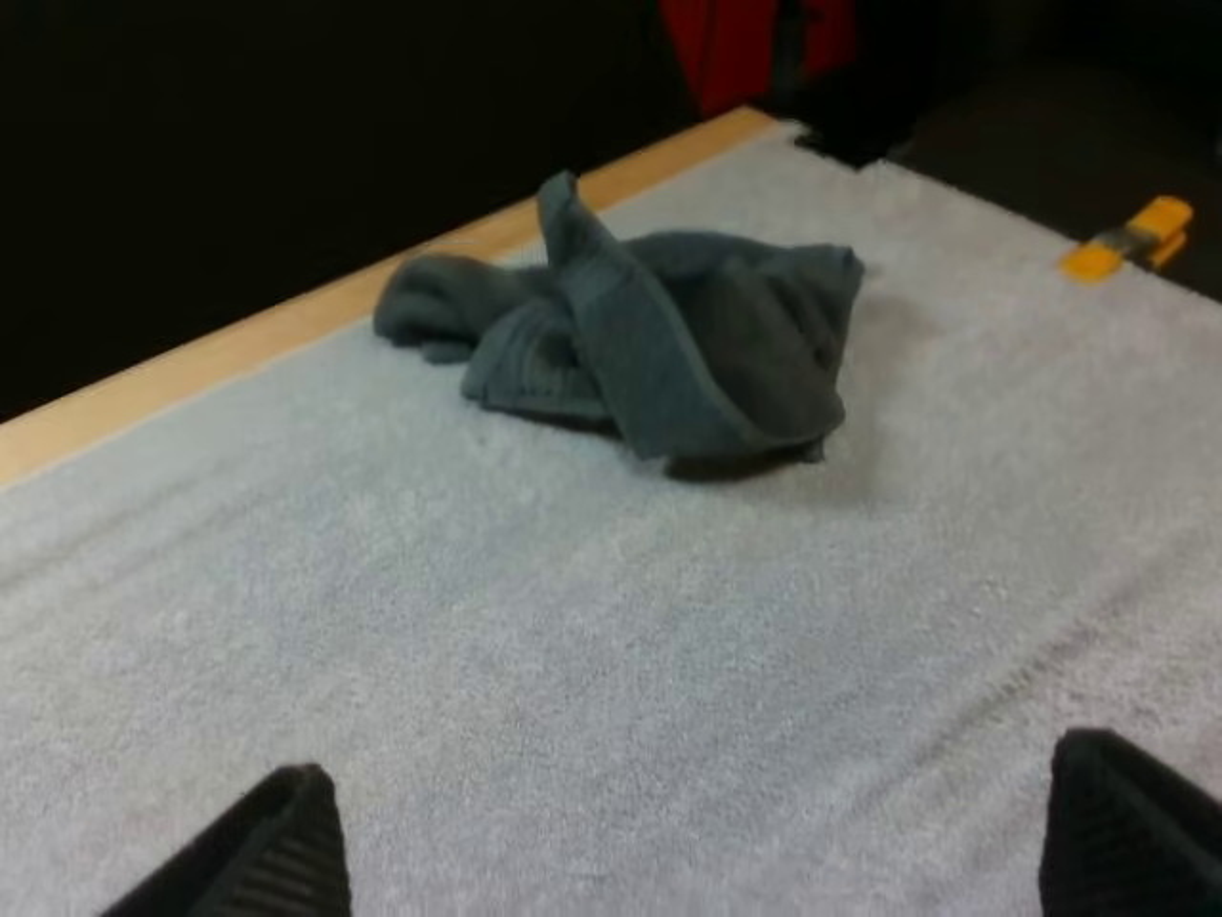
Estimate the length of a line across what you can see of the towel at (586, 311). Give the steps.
Real span ≈ 22.5 cm
Edges: (405, 263), (836, 377)
Apparent span = √((836 − 405)² + (377 − 263)²) = 446 px
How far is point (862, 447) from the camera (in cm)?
56.3
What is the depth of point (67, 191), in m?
0.654
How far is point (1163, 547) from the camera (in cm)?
51.3
